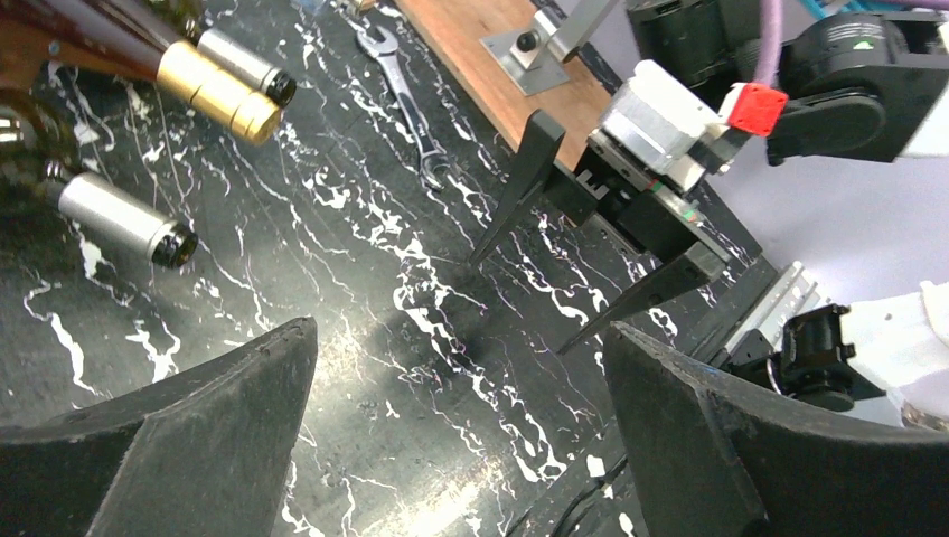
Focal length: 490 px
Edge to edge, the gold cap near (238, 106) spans 26 mm.
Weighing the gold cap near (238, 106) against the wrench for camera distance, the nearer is the gold cap.
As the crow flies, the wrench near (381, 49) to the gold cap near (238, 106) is 321 mm.
